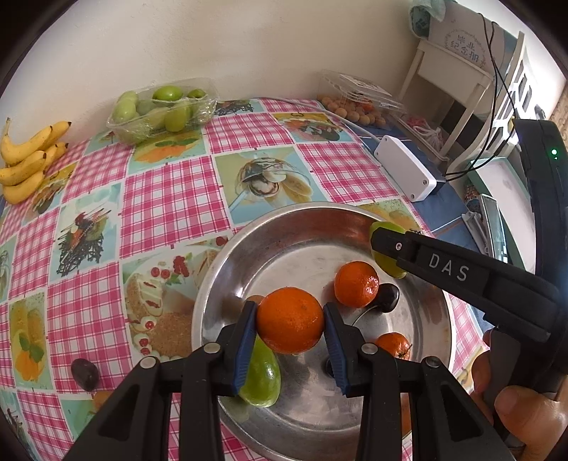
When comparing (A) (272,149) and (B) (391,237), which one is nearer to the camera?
(B) (391,237)

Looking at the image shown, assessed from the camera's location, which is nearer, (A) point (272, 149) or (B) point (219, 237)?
(B) point (219, 237)

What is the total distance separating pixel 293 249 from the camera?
0.20 m

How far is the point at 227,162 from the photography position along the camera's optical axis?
0.829 feet

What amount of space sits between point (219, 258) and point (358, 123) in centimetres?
41.0

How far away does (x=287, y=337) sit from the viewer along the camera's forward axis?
0.318 ft

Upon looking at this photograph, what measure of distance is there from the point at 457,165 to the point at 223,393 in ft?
1.70

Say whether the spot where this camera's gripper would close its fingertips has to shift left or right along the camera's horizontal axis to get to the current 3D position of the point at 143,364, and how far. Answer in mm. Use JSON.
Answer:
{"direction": "left", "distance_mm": 54}

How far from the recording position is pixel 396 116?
1.539 ft

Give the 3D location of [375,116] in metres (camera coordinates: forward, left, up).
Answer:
(0.395, -0.197, 0.300)

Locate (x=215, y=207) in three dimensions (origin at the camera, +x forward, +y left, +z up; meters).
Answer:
(0.218, 0.076, 0.045)

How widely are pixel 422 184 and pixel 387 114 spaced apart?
0.35 metres

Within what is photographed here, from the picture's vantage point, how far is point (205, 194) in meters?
0.22

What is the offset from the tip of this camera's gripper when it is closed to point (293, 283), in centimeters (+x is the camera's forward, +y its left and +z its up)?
(6.0, -0.5, 0.5)

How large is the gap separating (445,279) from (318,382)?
0.13 m

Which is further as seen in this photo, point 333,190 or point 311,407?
point 333,190

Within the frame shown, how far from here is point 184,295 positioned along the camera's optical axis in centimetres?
16.8

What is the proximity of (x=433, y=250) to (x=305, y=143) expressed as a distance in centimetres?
28.0

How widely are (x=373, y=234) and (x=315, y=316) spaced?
3.54 inches

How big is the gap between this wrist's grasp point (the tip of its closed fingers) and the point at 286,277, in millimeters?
62

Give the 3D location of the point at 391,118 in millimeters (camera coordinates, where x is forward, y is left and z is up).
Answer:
(464, -282, 358)

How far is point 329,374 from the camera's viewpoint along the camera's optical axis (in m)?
0.16

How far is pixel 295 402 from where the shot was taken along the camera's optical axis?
0.14 meters

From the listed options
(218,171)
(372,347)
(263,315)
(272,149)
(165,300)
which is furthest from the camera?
(272,149)

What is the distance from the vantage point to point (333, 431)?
5.07 inches

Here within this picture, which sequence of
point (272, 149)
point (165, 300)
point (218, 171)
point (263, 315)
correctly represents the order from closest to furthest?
point (263, 315) < point (165, 300) < point (218, 171) < point (272, 149)

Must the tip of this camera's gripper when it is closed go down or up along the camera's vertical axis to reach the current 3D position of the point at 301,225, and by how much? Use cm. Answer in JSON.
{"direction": "up", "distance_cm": 5.7}
